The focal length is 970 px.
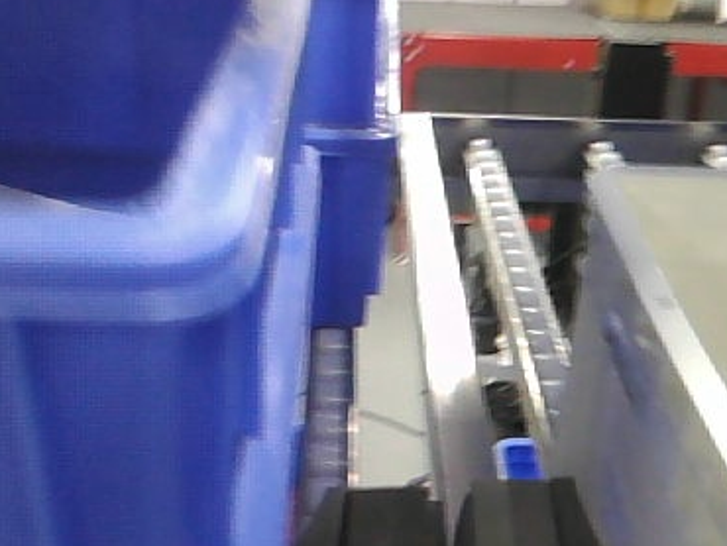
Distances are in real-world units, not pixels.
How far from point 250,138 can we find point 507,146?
99.0 centimetres

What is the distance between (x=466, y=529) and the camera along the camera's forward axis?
0.105 metres

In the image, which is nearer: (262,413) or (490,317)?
(262,413)

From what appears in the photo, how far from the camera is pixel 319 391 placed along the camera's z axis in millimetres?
700

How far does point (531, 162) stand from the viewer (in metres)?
1.199

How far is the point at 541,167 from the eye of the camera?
120.2cm

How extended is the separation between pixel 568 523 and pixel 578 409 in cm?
40.4

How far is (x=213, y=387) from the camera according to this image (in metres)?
0.229

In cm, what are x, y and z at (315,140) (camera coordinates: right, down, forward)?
(-3.3, -9.1, 67.1)

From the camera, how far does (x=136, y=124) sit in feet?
1.954

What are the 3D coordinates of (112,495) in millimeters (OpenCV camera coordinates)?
(-58, 52, 230)

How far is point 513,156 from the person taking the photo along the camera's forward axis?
119.5 cm

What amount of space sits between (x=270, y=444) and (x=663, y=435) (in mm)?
148

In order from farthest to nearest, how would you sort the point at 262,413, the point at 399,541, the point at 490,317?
the point at 490,317
the point at 262,413
the point at 399,541

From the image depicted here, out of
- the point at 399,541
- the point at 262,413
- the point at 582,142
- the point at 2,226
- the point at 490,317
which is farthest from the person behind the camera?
the point at 582,142

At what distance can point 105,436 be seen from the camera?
221 mm

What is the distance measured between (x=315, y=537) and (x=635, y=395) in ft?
1.011

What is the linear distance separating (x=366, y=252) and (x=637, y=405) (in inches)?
15.33

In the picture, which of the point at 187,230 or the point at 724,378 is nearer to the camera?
the point at 187,230

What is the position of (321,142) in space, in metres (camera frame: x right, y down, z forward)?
(-0.029, -0.090, 0.674)

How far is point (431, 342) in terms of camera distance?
28.14 inches

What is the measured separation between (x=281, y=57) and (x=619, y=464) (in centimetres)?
24.2
